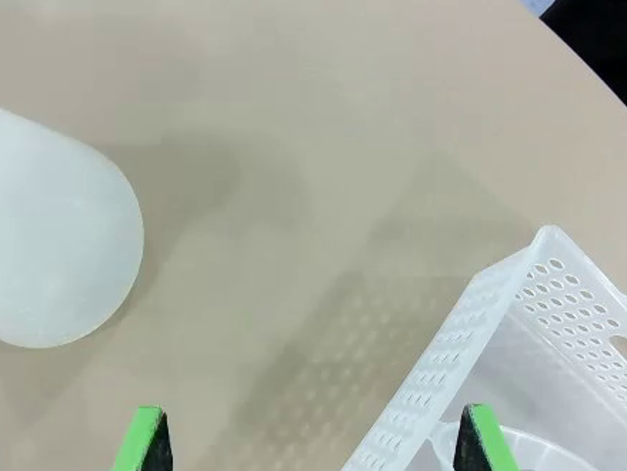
Give the depth of the flask at column 0, row 234 relative to the camera. Measure in centimeters. Answer in JSON.
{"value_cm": 13.4}
Which is farther out, pixel column 262, row 328 or pixel column 459, row 30? Answer in JSON.
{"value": "pixel column 459, row 30"}
Tell which is farther away: pixel column 390, row 453 or pixel column 210, row 100. Answer in JSON.
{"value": "pixel column 210, row 100"}
what is distance between pixel column 564, row 196 and the flask at column 0, row 234
Measure in centimeters. Answer in JSON.
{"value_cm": 31.9}
camera to pixel column 83, row 467 distance pls
Measure in centimeters. Answer in JSON.
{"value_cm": 22.5}
I want to know how far pixel column 284, row 444 is from the camera. Measure in centimeters. Answer in JSON.
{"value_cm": 24.9}
Report the depth value at pixel column 564, row 196. Measure in centimeters. Answer in JSON.
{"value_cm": 31.7}
How distant is pixel column 284, row 444 from pixel column 262, row 328? Measure in centimeters. Answer in JSON.
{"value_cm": 6.1}
